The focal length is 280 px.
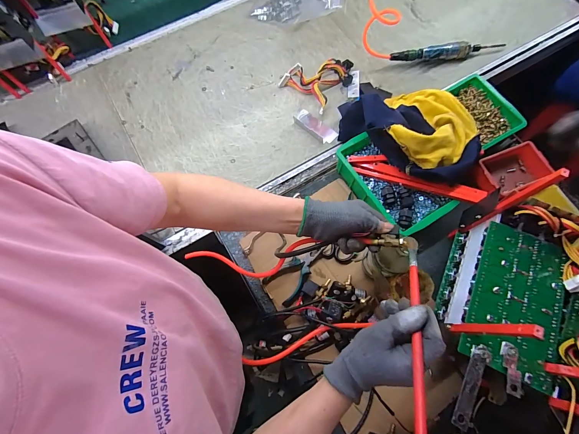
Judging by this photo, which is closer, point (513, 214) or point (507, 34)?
point (513, 214)

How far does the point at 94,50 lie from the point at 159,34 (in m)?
0.20

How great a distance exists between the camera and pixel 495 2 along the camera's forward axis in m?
0.86

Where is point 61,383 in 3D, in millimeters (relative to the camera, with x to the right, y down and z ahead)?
(-140, 103, 176)

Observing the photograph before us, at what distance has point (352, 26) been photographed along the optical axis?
88.5 centimetres

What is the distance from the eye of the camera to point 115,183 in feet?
0.92

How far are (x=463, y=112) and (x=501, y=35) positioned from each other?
0.43 m

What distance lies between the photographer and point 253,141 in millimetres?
754

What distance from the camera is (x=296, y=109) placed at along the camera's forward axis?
78.4 cm

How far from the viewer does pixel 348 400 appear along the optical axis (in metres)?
0.32

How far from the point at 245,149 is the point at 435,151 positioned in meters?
0.45

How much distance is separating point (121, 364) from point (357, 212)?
1.036ft

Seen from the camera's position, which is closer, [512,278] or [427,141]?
[512,278]

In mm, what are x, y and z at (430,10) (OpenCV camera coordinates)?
(440, -644, 887)

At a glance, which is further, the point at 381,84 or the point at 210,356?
the point at 381,84

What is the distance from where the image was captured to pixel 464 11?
0.87 metres

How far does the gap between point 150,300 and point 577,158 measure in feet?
4.81

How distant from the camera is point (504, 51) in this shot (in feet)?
2.68

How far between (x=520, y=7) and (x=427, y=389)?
3.589 feet

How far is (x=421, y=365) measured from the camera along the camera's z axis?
282 millimetres

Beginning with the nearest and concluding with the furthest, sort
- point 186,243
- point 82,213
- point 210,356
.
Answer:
1. point 82,213
2. point 210,356
3. point 186,243

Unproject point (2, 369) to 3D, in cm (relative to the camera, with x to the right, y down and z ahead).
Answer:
(-14.5, 7.7, 14.3)

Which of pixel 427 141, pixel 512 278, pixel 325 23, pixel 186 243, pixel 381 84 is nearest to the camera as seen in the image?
pixel 512 278
